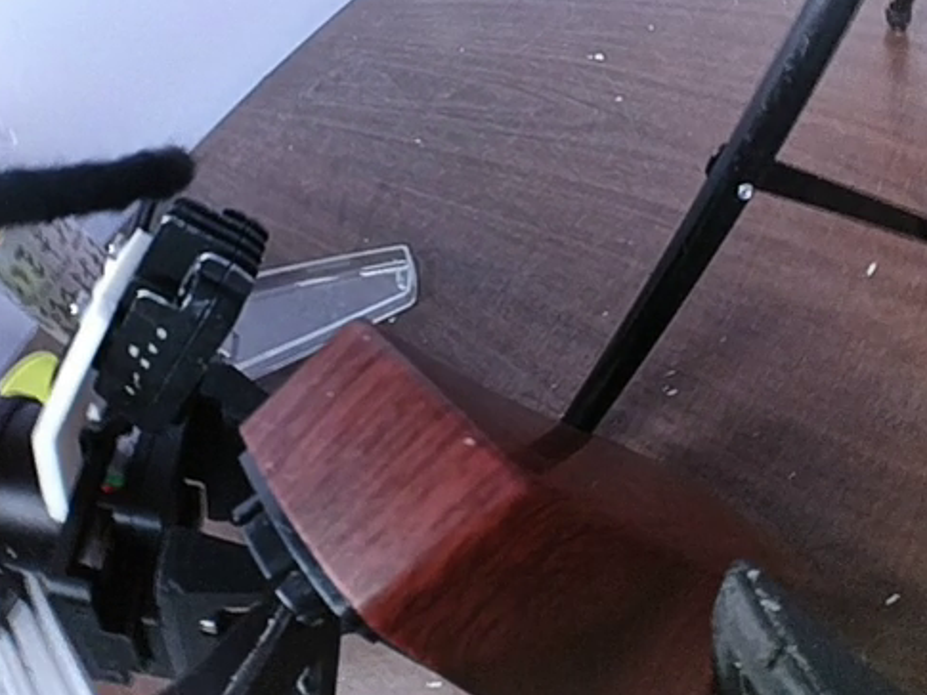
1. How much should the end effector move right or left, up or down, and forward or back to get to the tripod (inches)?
right 2.3, then up 1.7, then forward 3.7
